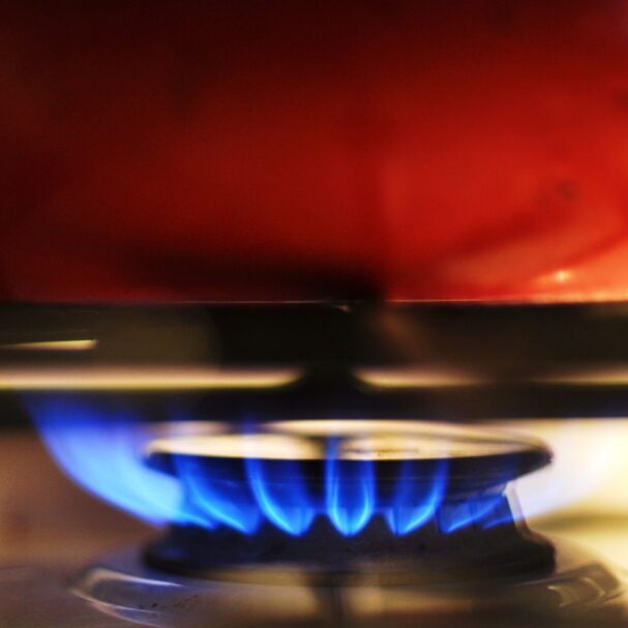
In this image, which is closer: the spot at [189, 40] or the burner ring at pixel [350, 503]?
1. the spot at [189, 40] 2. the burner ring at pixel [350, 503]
1
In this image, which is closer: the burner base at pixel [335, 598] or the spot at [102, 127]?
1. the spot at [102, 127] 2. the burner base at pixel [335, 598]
1
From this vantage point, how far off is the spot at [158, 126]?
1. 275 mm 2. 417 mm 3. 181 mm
1
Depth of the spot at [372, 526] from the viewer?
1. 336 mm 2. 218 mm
1
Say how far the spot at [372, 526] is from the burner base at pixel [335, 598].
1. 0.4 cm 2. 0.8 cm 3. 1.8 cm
3
